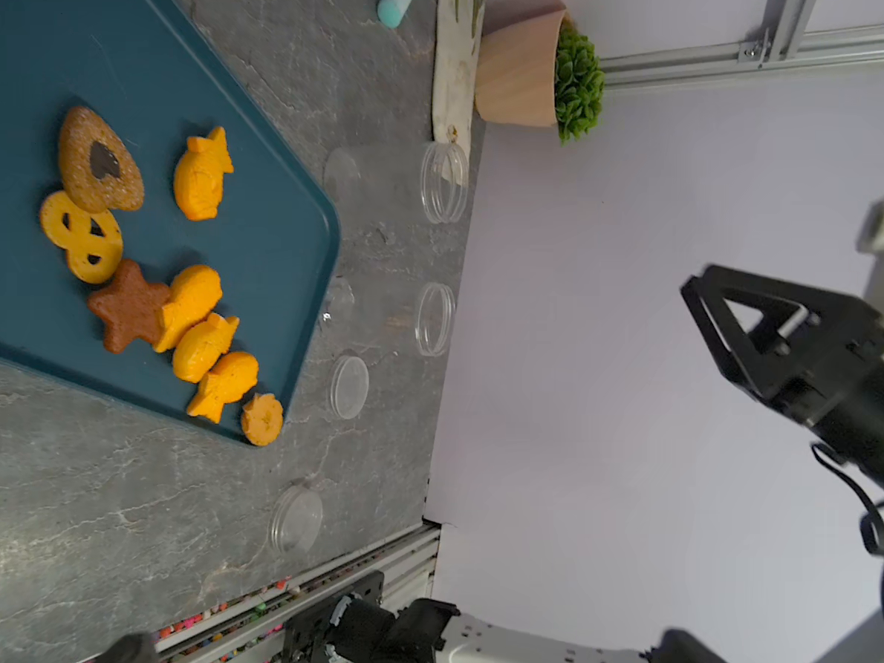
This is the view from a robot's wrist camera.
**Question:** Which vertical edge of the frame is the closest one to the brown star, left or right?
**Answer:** Left

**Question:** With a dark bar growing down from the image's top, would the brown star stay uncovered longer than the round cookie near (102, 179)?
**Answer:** Yes

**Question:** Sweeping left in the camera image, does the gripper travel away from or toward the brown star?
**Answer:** Toward

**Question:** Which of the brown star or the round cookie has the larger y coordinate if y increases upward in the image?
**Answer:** The round cookie

